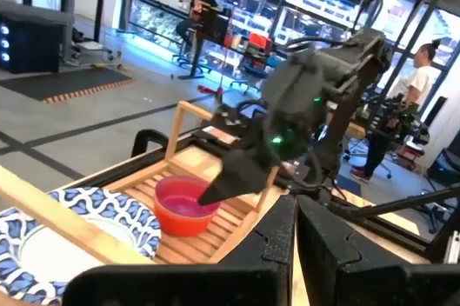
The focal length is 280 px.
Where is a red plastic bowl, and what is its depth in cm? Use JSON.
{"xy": [183, 216], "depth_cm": 47.3}
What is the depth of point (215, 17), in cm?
447.3
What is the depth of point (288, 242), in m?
0.068
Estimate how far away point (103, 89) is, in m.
3.156
